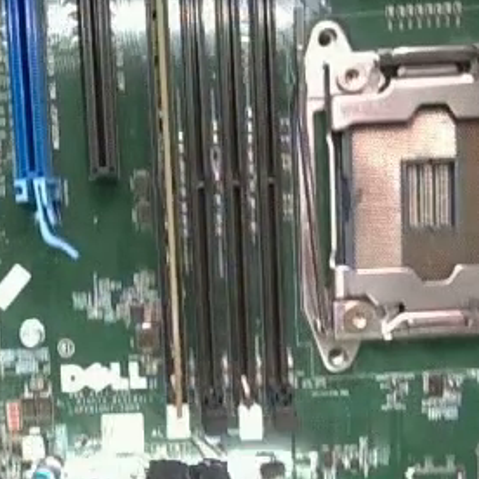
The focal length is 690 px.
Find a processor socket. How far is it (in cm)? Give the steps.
Position in the image: (439, 229)
Endpoints: (424, 47), (434, 335)
Size in the image = √((434 − 424)² + (335 − 47)²) = 288 px
Real size ≈ 8.4 cm
Depth = focal length × real size / size in the image = 690 × 8.4 / 288 = 20.1 cm
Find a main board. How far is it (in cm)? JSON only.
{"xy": [191, 155], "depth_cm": 20.3}
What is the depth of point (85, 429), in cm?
21.4
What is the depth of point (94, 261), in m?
0.209
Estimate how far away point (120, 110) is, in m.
0.204
